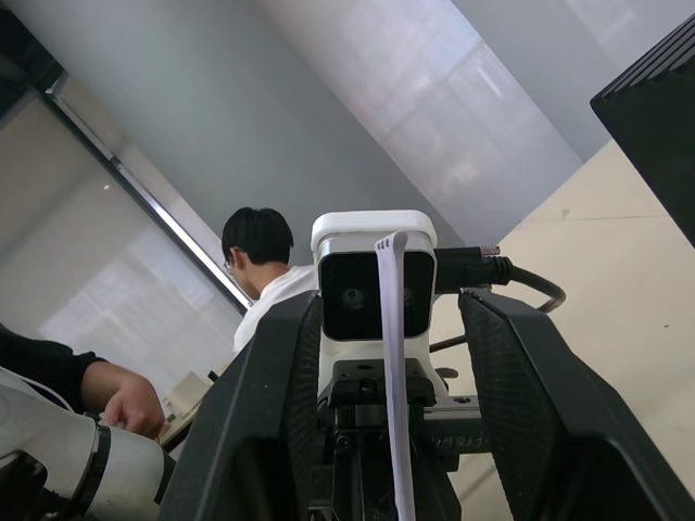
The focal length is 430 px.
1. How far does the camera sit from the strap at pixel [393, 359] (inches)?
4.6 inches
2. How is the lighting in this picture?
Fairly even indoor light, with soft reflections
3. What's the distance from my viewpoint to the spot at pixel [539, 377] (inches)?
2.5 inches
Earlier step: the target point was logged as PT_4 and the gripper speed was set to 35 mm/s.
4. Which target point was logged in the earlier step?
The target point logged was PT_4.
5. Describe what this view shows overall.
Two black gripper jaws reach up from the bottom of the view, with a thin pale lavender strip upright between them in front of a white device with a dark front panel. A person with dark hair and a white top is behind it, and another person's arm and part of a white machine are at the left. The room is tilted in the view, with grey and shiny pale surfaces behind.
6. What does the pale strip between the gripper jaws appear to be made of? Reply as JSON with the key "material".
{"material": "plastic"}
7. Can you tell me whether the spot at pixel [356, 399] or the spot at pixel [111, 441] is closer to the camera?
the spot at pixel [356, 399]
8. I need to know which is nearer the camera, the spot at pixel [479, 367] or the spot at pixel [105, 477].
the spot at pixel [479, 367]
